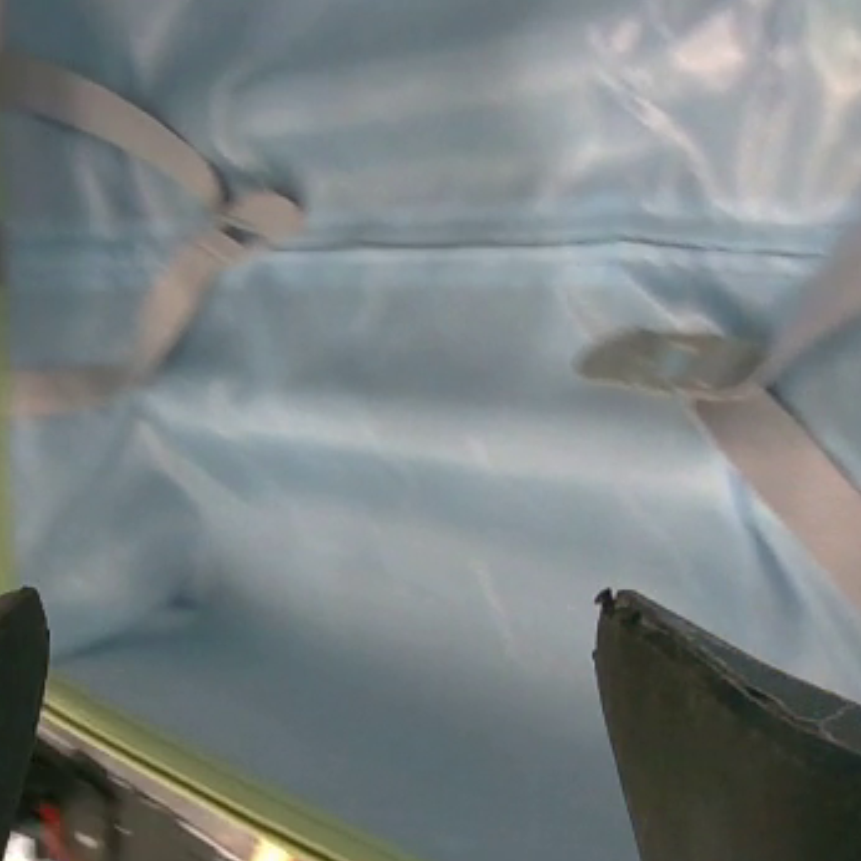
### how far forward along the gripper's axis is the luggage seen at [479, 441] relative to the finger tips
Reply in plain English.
The gripper's remaining advance to be level with the luggage seen at [479, 441] is 17 centimeters.

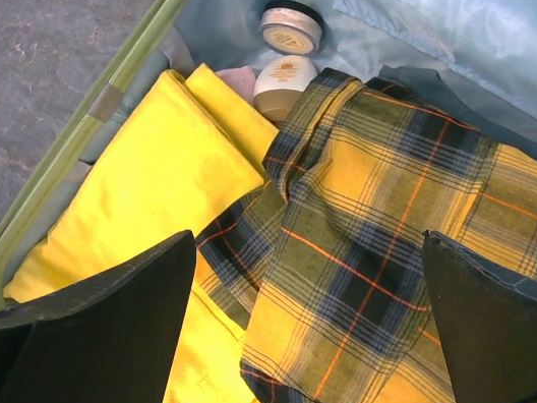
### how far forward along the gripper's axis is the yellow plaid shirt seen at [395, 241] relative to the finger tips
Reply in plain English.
The gripper's remaining advance to be level with the yellow plaid shirt seen at [395, 241] is 6 centimeters.

